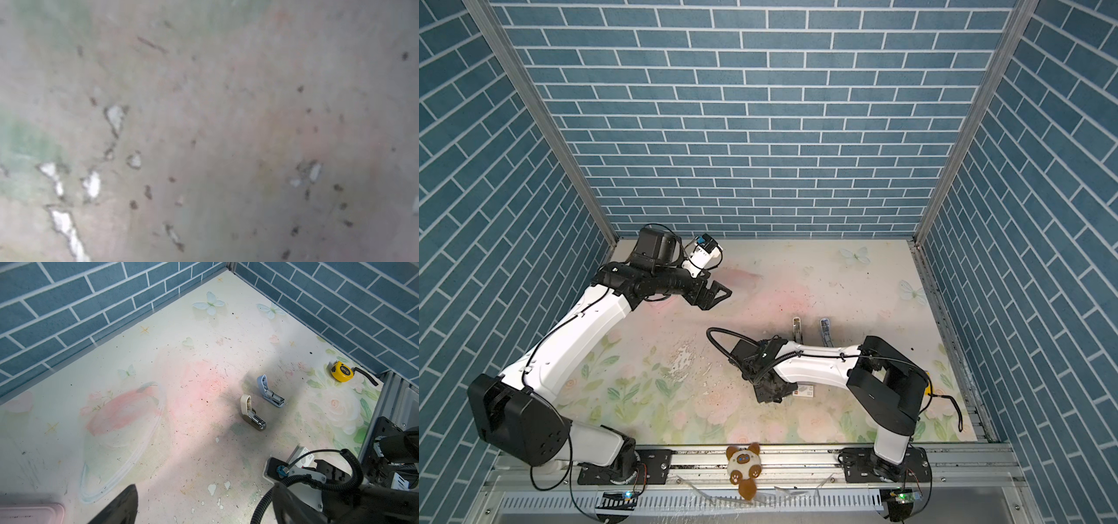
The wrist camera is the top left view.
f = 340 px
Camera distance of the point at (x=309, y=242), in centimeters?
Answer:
The point at (x=309, y=242) sits about 8.3 centimeters away.
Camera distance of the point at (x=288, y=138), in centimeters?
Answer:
The point at (x=288, y=138) sits about 8.0 centimeters away.
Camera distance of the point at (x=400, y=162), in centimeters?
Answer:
The point at (x=400, y=162) sits about 8.0 centimeters away.
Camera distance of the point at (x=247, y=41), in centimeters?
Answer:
The point at (x=247, y=41) sits about 7.7 centimeters away.
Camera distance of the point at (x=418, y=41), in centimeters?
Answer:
The point at (x=418, y=41) sits about 7.7 centimeters away.
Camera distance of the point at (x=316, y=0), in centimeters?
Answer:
The point at (x=316, y=0) sits about 7.6 centimeters away.
